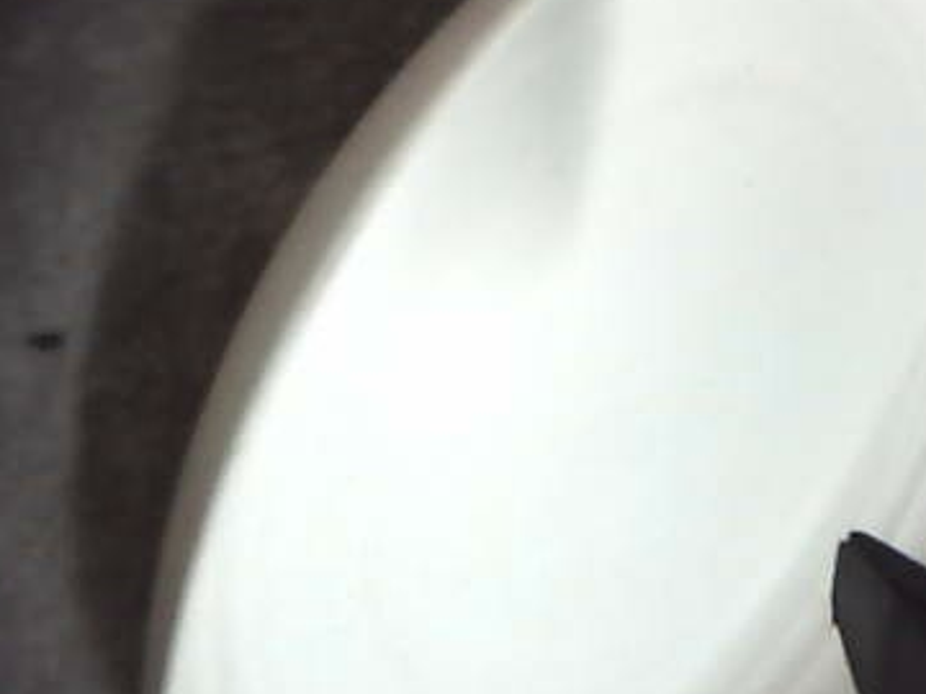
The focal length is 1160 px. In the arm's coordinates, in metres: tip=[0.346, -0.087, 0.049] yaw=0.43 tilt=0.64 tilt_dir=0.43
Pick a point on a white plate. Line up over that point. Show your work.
White plate: at (711, 263)
Spot straight below the gripper: (303, 485)
Offset right in the image ≈ 0.072 m
Offset up in the image ≈ 0.013 m
Image right, in the arm's axes = (cos(yaw), sin(yaw)) = (cos(0.43), sin(0.43)) = (0.909, 0.417)
Image up, in the arm's axes = (-sin(yaw), cos(yaw)) = (-0.417, 0.909)
Move = offset right × image right + offset up × image up = 0.072 × (0.909, 0.417) + 0.013 × (-0.417, 0.909) = (0.060, 0.042) m
Target = tip + move = (0.346, -0.087) + (0.060, 0.042) = (0.406, -0.045) m
Length of the move = √(0.060² + 0.042²) = 0.073 m
Already lined up (within 0.02 m)? 0.073 ≥ 0.02, so no
